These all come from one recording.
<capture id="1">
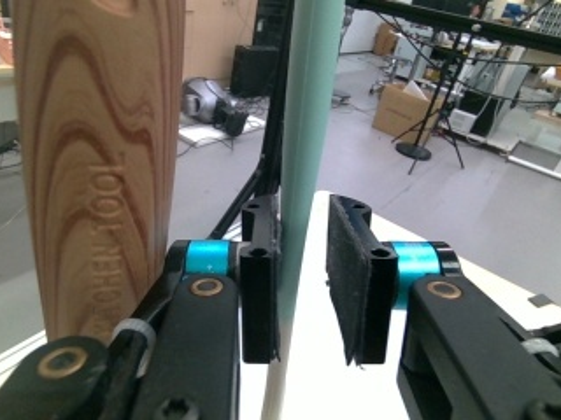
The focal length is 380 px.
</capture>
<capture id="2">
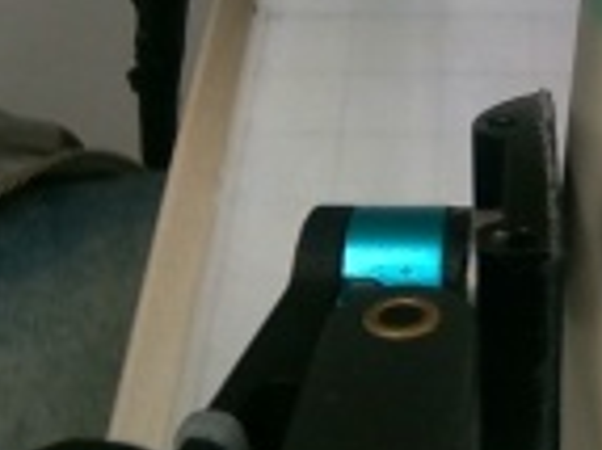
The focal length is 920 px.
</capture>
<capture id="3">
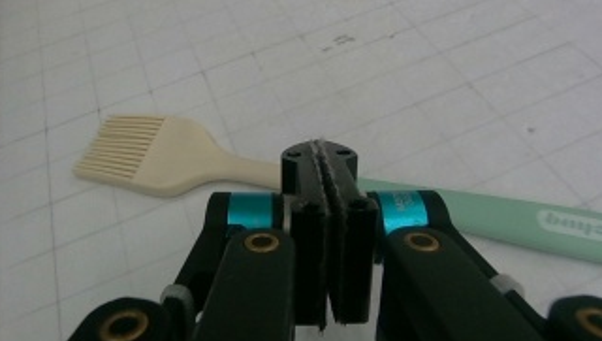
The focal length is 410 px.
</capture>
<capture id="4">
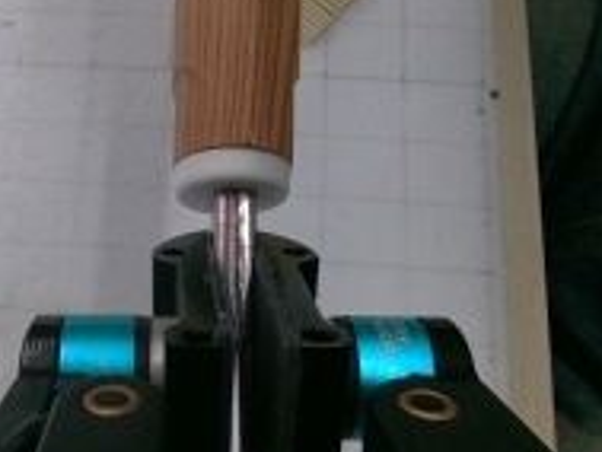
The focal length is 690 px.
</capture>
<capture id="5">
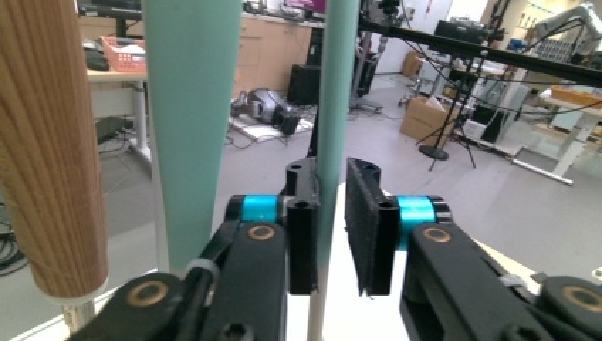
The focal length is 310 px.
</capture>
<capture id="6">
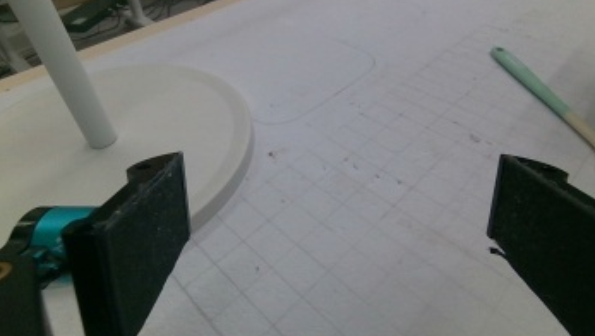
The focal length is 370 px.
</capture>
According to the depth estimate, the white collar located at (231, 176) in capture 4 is 0.09 m from the camera.
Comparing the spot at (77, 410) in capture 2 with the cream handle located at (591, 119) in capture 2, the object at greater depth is the spot at (77, 410) in capture 2.
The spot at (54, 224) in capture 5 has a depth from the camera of 0.08 m.
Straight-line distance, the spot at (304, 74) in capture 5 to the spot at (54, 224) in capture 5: 3.27 m.
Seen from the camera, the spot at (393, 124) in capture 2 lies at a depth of 0.22 m.
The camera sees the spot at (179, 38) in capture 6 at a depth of 0.40 m.
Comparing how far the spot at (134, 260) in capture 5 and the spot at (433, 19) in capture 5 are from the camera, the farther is the spot at (433, 19) in capture 5.
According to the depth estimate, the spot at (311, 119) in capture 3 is 0.16 m from the camera.
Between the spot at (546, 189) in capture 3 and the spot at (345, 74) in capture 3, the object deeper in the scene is the spot at (345, 74) in capture 3.
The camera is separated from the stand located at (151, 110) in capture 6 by 0.28 m.
